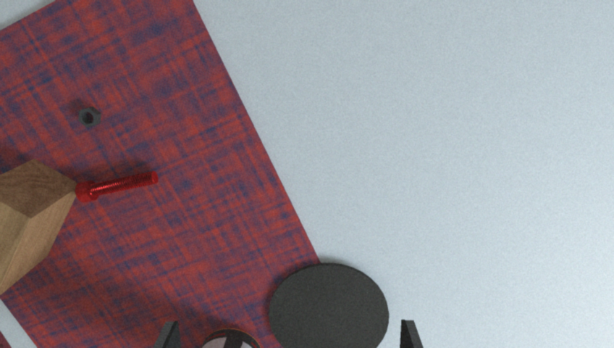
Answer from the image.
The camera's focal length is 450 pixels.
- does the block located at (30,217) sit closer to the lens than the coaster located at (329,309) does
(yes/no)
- Yes.
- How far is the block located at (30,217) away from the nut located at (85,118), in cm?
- About 7.8 centimetres.
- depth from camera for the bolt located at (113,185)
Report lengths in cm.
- About 33.1 centimetres.
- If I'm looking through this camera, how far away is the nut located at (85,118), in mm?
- About 324 millimetres.
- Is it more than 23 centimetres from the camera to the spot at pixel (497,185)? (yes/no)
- Yes.
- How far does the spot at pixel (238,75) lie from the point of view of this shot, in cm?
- About 31.3 centimetres.
